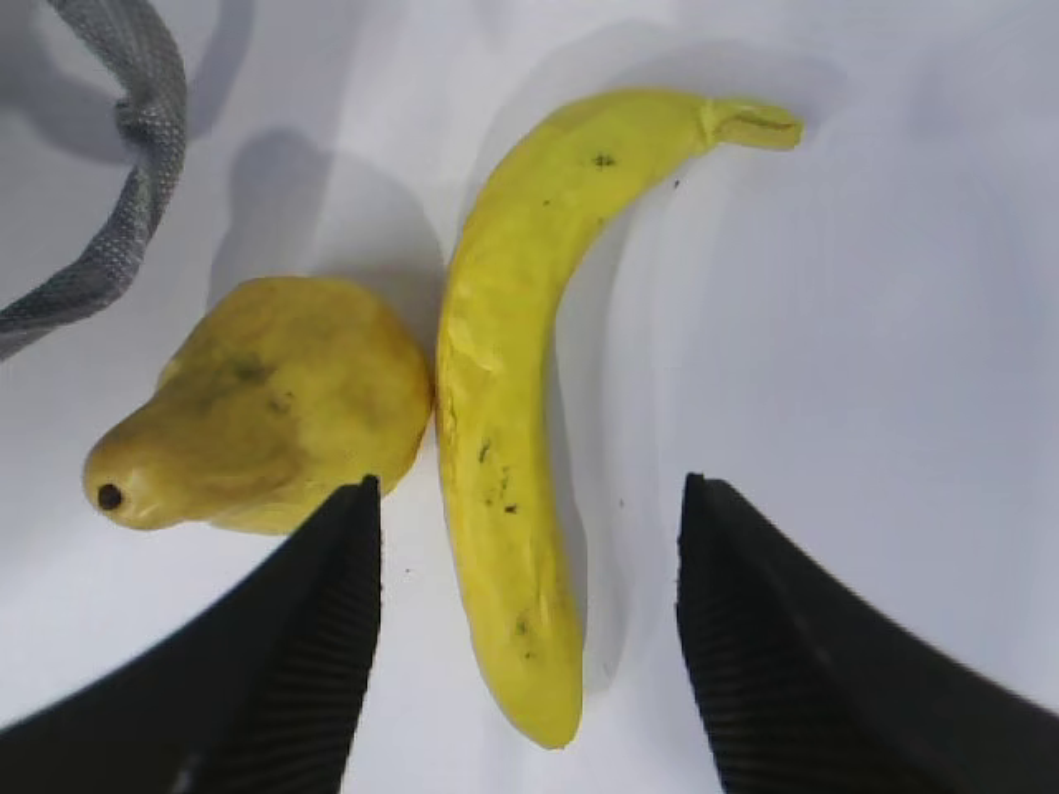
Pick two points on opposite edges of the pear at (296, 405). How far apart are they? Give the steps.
True size ≈ 7.5 cm
Opposite edges: (198, 522), (385, 301)
Size in the image = sqrt((385 - 198)^2 + (522 - 301)^2) = 289 px
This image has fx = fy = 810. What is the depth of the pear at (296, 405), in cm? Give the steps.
Depth = focal length * true size / size in the image = 810 * 7.5 / 289 = 21.0 cm
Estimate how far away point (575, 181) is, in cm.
21.5
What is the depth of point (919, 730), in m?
0.063
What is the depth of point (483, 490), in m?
0.226
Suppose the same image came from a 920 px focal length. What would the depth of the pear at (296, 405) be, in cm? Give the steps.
Depth = focal length * true size / size in the image = 920 * 7.5 / 289 = 23.9 cm
